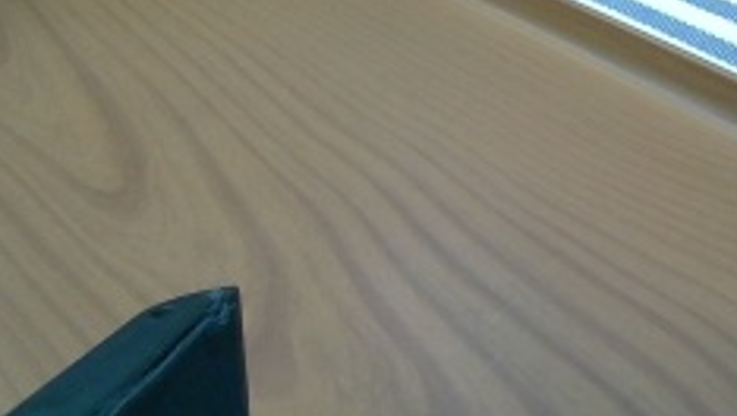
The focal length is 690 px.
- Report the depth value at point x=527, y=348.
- 14.8 centimetres
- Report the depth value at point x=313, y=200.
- 19.2 centimetres
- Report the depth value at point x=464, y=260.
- 16.9 centimetres
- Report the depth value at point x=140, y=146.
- 22.1 centimetres
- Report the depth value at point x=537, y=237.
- 17.0 centimetres
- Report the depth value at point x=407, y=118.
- 21.0 centimetres
